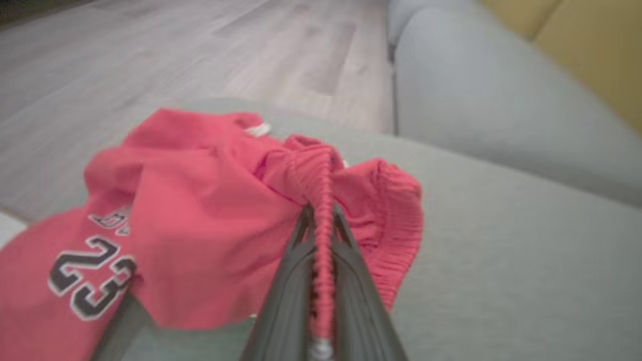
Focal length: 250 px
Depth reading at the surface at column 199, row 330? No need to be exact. 5in.
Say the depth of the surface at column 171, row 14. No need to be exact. 58in.
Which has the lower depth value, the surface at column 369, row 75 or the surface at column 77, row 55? The surface at column 77, row 55.
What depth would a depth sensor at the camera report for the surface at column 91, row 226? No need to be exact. 6in.
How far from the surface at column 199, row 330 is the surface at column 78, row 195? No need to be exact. 7in.
